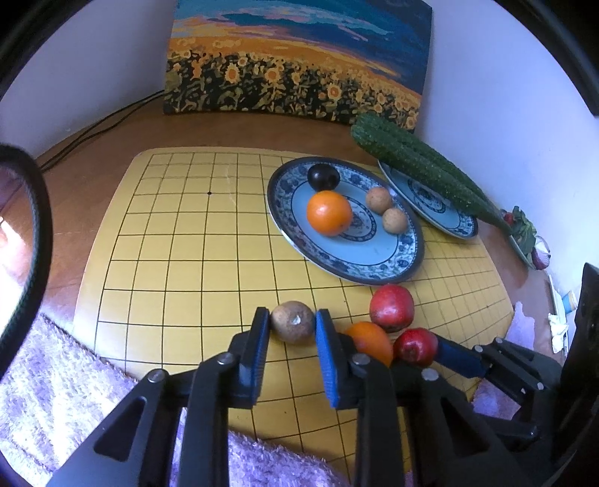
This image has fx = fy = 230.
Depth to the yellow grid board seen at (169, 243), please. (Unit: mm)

It's roughly 145 mm from the lens.

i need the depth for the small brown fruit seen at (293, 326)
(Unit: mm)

Roughly 114 mm from the viewpoint.

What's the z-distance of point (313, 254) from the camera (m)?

Close to 0.155 m.

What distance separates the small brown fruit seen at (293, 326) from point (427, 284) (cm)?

14.0 cm or so.

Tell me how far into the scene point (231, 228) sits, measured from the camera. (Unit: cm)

The depth is 16.5 cm.

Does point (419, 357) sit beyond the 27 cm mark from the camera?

Nope

